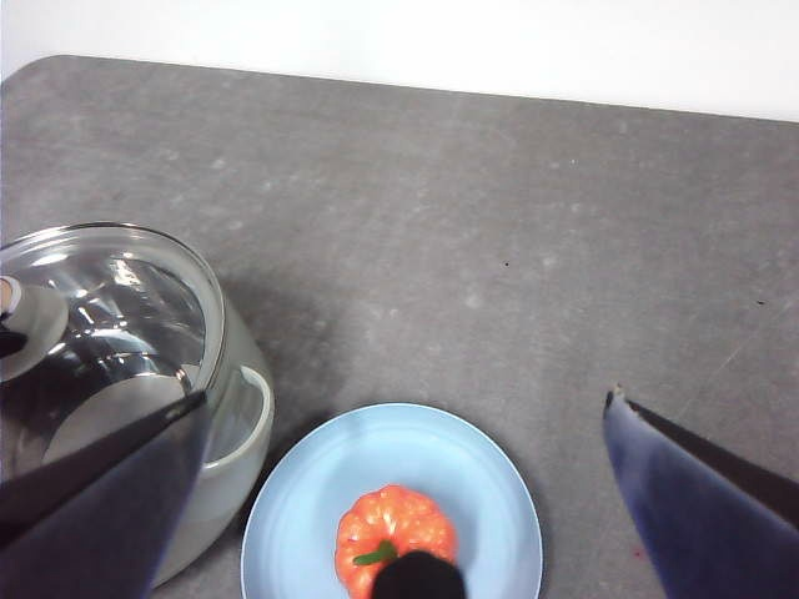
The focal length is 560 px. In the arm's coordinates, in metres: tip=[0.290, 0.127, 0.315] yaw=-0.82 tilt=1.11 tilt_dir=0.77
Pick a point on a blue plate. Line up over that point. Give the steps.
Blue plate: pixel (300, 525)
Where the gripper would land: below the image
Gap right in the image ≈ -0.088 m
Gap up in the image ≈ 0.082 m
Image right, in the arm's axes = (cos(yaw), sin(yaw)) = (cos(-0.82), sin(-0.82)) = (0.682, -0.731)
Image up, in the arm's axes = (-sin(yaw), cos(yaw)) = (0.731, 0.682)
Move = gap right · image right + gap up · image up = -0.088 · (0.682, -0.731) + 0.082 · (0.731, 0.682) = (0.000, 0.120) m
Target = tip + move = (0.290, 0.127) + (0.000, 0.120) = (0.290, 0.247) m
Length of the move = √(0.000² + 0.120²) = 0.120 m
Lined up before moving (within 0.02 m)? 0.120 ≥ 0.02, so no
